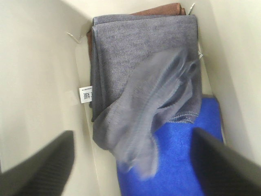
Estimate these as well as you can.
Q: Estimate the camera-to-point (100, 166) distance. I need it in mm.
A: around 340 mm
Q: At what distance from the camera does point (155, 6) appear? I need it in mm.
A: around 358 mm
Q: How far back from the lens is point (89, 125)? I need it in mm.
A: around 357 mm
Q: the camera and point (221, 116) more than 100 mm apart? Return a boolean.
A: true
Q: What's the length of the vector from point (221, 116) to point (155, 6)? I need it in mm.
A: around 216 mm
